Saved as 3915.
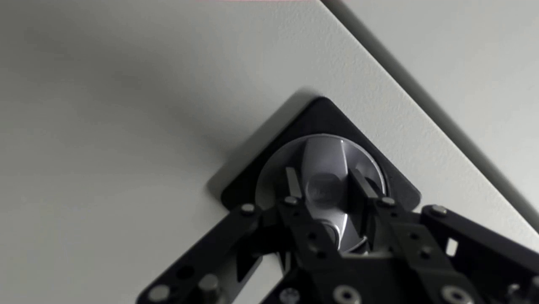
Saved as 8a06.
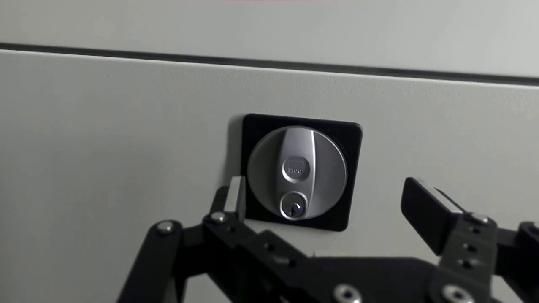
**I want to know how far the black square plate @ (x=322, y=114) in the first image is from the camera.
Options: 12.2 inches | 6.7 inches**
6.7 inches

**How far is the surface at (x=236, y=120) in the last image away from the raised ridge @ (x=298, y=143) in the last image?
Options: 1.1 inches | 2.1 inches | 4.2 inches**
2.1 inches

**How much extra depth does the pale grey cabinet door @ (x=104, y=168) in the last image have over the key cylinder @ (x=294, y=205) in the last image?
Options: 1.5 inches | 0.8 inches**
1.5 inches

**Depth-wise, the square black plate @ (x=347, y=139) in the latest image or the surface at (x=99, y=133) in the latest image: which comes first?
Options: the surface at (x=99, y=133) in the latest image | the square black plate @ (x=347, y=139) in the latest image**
the square black plate @ (x=347, y=139) in the latest image

